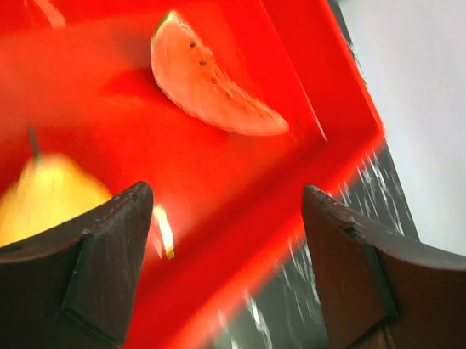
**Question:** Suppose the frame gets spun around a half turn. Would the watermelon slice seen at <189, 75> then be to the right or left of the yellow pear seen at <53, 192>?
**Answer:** Left

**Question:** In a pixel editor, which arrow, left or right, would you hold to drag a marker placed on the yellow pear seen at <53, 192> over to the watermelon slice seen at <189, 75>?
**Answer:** Right

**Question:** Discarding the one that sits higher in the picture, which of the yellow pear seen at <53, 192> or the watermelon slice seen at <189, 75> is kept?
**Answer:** The yellow pear

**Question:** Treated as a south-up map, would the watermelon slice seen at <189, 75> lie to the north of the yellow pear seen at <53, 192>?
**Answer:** No

